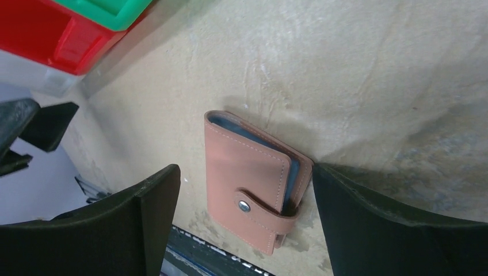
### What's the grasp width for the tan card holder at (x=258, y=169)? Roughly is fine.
0.08 m

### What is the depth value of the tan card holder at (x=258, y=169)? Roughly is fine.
0.16 m

